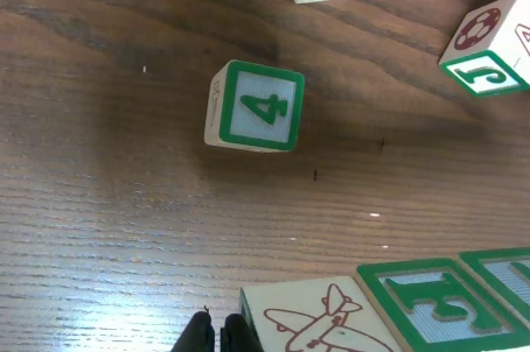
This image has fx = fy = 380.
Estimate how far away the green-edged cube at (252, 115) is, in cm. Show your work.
Physical size ≈ 3.0 cm
Edges: (248, 150), (260, 66)
Apparent size = √((260 − 248)² + (150 − 66)²) = 85 px
Distance = focal length × physical size / apparent size = 380 × 3.0 / 85 = 13.4 cm
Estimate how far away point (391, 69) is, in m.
0.180
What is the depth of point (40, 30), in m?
0.145
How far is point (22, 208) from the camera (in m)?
0.151
